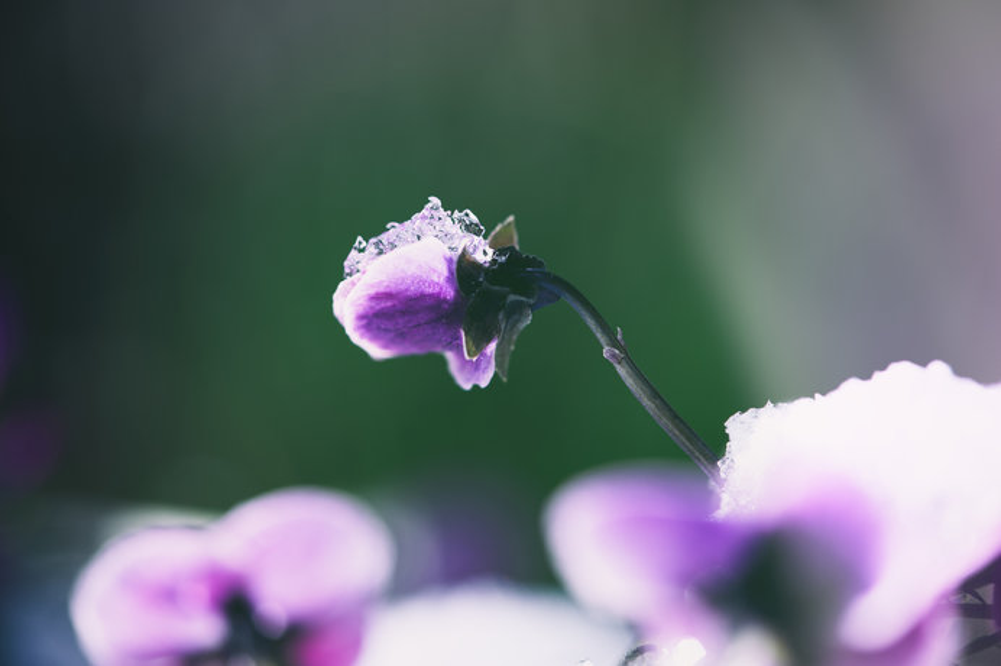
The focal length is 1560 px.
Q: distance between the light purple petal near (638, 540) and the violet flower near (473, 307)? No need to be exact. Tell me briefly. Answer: Looks like 4 cm.
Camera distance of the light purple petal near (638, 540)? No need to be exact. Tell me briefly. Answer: I'd estimate 11 cm.
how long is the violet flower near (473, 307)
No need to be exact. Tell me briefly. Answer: I make the violet flower near (473, 307) about 4 cm.
